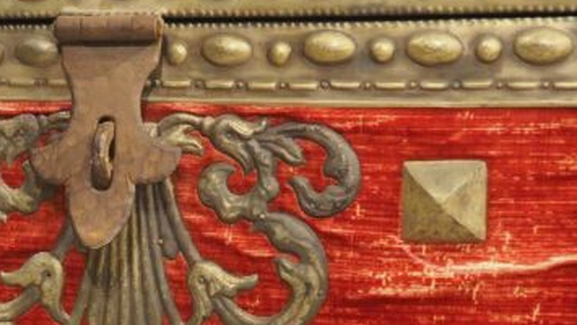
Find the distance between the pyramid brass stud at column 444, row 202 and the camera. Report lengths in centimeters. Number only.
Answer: 116.7
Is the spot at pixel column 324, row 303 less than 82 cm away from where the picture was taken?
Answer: no
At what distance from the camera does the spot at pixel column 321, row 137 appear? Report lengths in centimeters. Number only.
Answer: 118.3
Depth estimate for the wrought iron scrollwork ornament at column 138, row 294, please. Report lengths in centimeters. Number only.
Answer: 123.2
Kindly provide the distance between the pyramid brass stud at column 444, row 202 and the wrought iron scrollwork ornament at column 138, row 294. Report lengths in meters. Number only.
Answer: 0.185
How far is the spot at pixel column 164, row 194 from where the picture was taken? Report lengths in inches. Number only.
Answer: 48.0
